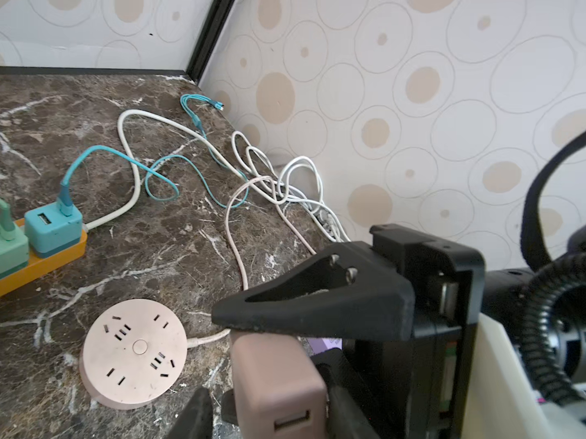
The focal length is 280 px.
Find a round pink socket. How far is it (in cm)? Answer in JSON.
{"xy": [134, 353], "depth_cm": 28.0}
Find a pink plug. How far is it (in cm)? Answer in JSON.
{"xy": [271, 383], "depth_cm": 8.7}
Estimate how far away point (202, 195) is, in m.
0.491
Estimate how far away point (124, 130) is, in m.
0.461
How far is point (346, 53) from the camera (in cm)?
56.2
